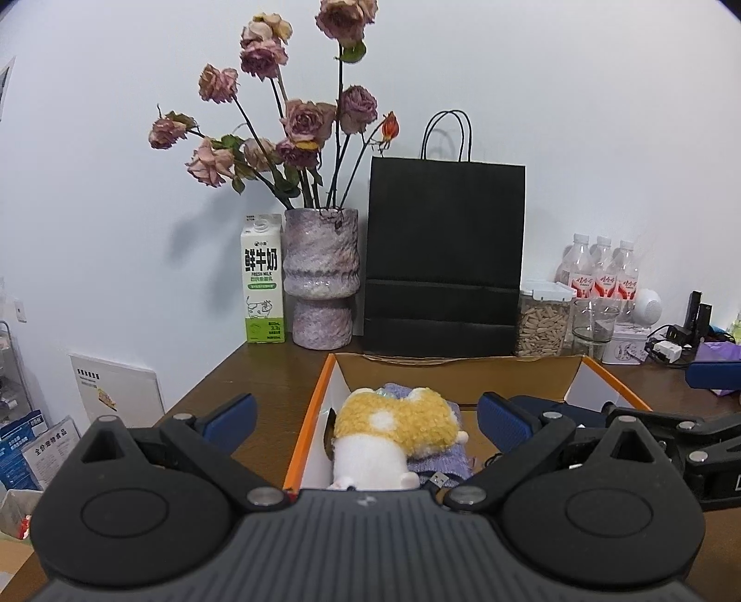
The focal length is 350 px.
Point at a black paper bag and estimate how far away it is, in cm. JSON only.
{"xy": [443, 266], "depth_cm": 54.6}
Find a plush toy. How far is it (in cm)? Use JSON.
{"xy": [379, 431], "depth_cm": 25.0}
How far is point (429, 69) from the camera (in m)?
0.552
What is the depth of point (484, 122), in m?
0.571
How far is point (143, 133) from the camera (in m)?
0.642
